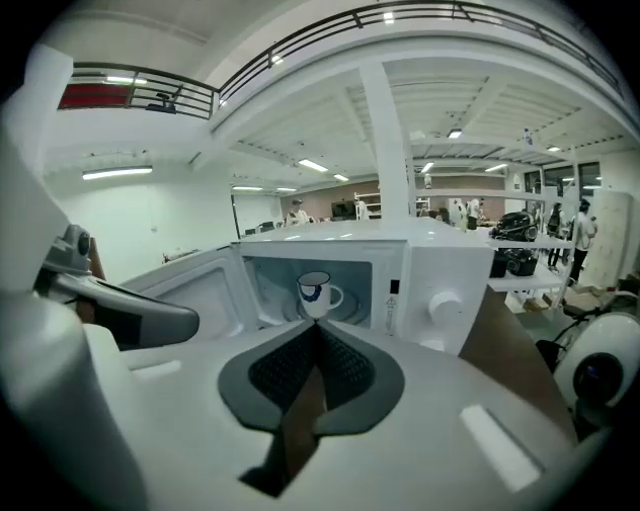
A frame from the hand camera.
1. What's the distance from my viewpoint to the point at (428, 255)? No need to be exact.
14 cm.
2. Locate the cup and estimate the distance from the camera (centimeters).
(315, 294), 31 cm
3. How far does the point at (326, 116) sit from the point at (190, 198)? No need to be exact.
306 cm.
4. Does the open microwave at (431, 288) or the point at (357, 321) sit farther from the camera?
The point at (357, 321).
